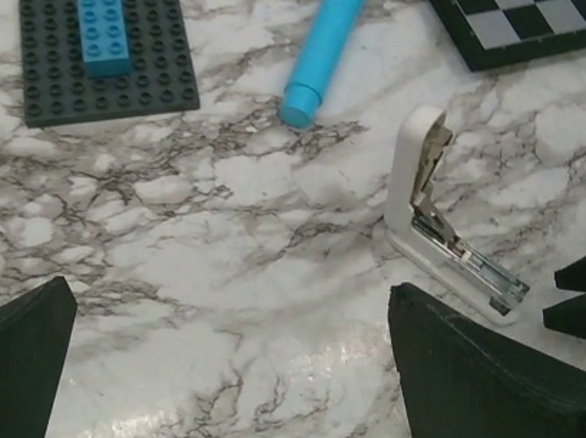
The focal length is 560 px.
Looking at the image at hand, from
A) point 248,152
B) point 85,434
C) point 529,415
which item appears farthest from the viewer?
point 248,152

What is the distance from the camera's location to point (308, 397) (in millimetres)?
351

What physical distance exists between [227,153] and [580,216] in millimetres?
275

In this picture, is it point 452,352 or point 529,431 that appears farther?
point 452,352

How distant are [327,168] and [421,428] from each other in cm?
31.2

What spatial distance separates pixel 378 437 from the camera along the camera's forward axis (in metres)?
0.348

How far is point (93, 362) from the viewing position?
0.337m

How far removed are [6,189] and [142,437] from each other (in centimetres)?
19.2

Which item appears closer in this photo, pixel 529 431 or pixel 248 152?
pixel 529 431

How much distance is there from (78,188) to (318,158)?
177mm

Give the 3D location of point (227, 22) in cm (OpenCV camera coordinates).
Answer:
(-5.6, -16.5, 46.9)

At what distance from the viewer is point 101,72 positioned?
1.335 feet

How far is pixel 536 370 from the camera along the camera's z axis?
3.54 inches

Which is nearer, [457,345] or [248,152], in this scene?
[457,345]

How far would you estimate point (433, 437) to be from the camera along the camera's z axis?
116 millimetres

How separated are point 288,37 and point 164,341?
0.272 meters

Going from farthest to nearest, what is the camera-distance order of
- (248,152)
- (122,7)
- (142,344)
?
(122,7), (248,152), (142,344)

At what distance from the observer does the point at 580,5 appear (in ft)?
1.694

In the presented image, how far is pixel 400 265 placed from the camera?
402 mm

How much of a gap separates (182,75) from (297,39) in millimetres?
108

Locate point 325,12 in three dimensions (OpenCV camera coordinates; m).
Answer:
(0.025, -0.164, 0.449)

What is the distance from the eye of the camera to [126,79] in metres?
0.413

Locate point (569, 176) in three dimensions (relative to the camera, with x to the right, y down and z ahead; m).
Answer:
(0.218, -0.033, 0.459)
